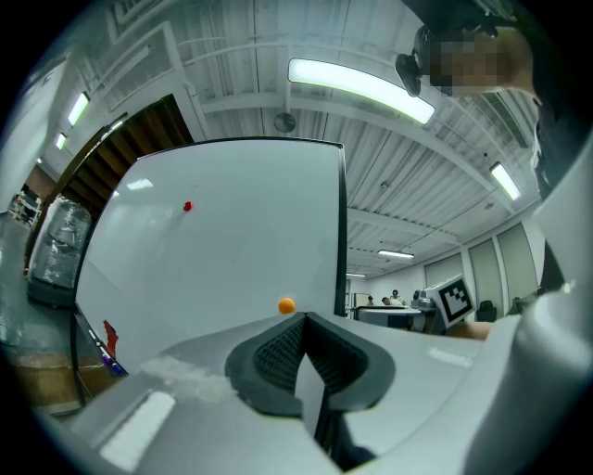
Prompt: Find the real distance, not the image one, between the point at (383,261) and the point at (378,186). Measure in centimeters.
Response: About 283.9 cm

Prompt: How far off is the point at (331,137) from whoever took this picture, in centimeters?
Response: About 142.5 cm

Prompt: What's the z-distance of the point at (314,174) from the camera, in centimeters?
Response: About 40.8 cm

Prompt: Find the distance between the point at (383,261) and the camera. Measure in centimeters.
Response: About 392.7 cm

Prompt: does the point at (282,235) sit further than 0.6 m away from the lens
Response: No

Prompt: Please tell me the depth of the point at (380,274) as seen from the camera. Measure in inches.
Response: About 160.9 in

